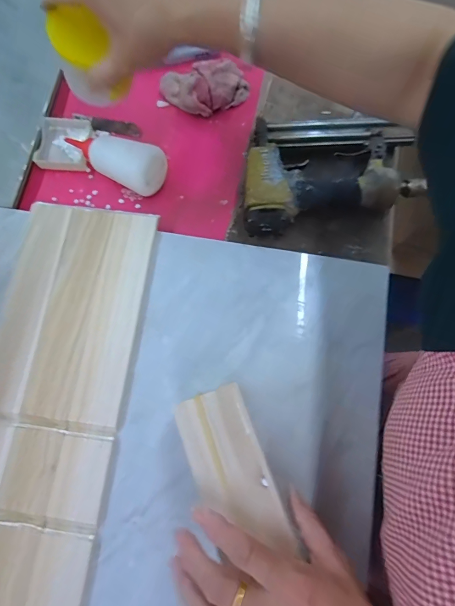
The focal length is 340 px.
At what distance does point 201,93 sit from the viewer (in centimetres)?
48.5

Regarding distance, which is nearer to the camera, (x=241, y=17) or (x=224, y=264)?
(x=241, y=17)

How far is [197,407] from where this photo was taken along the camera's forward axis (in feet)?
0.994

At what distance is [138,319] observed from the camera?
421mm

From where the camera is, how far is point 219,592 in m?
0.237

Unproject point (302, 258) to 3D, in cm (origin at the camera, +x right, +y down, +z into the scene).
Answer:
(9.6, -5.6, 43.6)

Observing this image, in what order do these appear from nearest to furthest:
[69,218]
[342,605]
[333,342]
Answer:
[342,605] < [333,342] < [69,218]

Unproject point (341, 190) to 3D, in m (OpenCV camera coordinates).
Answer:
(0.144, -0.142, 0.430)

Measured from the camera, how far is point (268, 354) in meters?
0.411

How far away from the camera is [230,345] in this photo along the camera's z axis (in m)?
0.414

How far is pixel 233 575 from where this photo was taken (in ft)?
0.783

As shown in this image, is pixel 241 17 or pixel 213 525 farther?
pixel 241 17

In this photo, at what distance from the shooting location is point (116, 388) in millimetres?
402

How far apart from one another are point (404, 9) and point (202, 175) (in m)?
0.291

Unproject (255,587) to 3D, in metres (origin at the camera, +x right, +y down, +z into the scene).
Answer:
(0.019, 0.197, 0.236)

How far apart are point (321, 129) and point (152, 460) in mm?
471

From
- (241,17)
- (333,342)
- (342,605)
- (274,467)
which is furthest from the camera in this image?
(333,342)

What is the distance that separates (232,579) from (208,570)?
0.059 ft

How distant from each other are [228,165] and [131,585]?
523 millimetres

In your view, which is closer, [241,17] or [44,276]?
[241,17]

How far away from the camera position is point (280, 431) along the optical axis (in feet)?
1.266

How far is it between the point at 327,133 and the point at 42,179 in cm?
41.1

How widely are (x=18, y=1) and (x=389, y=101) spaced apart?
2.070 ft
